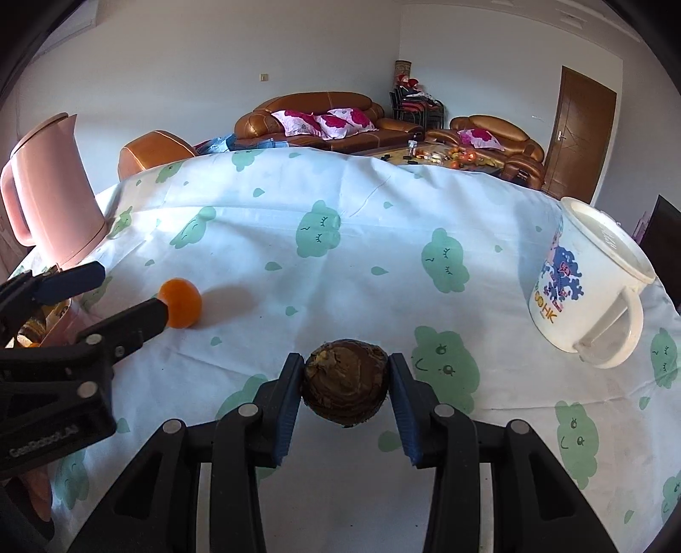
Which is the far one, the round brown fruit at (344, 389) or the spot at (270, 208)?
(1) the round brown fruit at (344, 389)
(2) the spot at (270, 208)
(2)
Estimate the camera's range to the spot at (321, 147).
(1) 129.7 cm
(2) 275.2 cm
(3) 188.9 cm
(3)
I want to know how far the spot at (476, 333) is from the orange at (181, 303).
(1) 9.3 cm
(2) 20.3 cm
(2)
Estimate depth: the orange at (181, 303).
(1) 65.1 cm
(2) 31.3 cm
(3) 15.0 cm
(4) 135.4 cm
(3)
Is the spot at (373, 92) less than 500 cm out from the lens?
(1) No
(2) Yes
(2)
